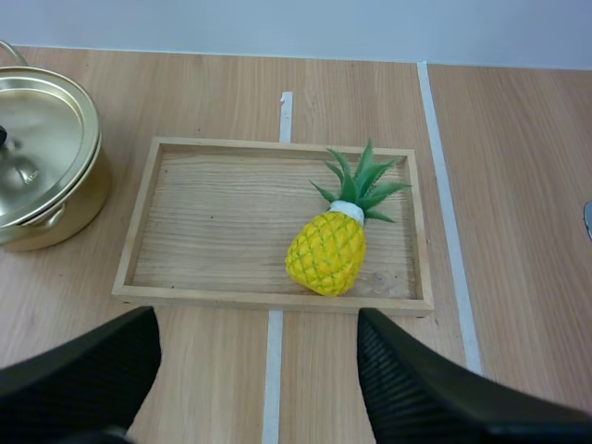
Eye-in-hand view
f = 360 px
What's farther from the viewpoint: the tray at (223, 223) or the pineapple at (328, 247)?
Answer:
tray
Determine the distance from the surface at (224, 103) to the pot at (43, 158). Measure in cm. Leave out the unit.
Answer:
19.2
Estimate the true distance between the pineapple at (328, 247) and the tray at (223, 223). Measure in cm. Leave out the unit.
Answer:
11.7
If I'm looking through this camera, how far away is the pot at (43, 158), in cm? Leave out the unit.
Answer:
28.7
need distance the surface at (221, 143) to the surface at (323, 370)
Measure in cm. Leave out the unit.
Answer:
23.0
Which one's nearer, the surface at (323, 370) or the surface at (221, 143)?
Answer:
surface at (323, 370)
